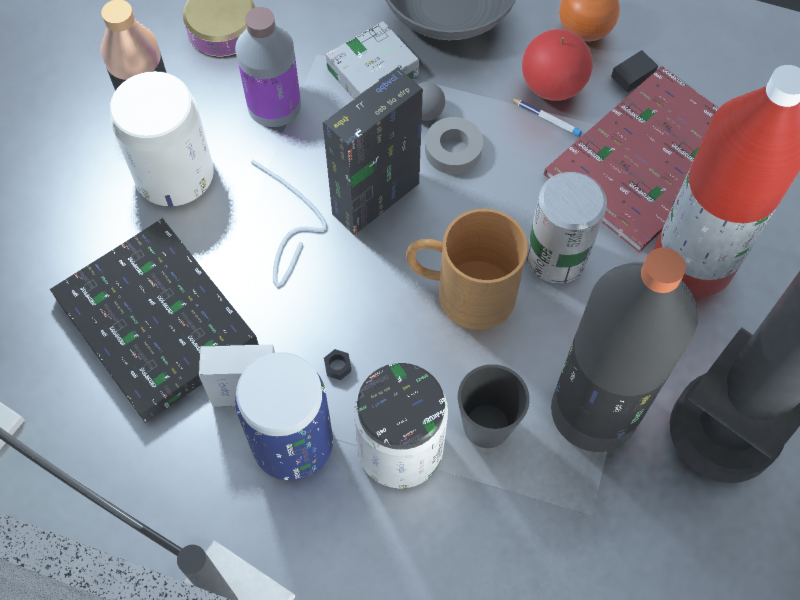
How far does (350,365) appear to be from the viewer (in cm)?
107.7

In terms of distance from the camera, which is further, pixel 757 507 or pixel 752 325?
pixel 752 325

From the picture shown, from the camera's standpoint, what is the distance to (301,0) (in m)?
1.302

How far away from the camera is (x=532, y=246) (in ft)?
3.620

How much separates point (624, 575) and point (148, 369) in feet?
1.643

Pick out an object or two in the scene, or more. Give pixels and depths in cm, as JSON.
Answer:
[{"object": "box", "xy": [151, 317], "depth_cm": 108.7}, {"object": "bottle", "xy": [624, 351], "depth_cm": 84.4}]

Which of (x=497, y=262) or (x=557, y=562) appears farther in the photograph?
(x=497, y=262)

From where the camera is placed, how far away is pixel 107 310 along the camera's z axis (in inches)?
42.94

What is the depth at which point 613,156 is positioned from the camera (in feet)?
3.902

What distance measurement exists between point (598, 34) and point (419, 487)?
22.49 inches

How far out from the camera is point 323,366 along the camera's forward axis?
109.2cm

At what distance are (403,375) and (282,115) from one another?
0.398 m

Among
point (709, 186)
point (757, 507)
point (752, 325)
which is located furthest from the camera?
point (752, 325)

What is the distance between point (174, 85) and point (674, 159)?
54.7 centimetres

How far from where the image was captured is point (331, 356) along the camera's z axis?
1.082 metres

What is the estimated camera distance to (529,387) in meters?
1.082

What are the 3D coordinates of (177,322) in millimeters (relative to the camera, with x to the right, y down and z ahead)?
(-226, 23, 1085)

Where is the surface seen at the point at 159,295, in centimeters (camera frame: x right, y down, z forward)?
(-24.7, -0.5, 109.8)
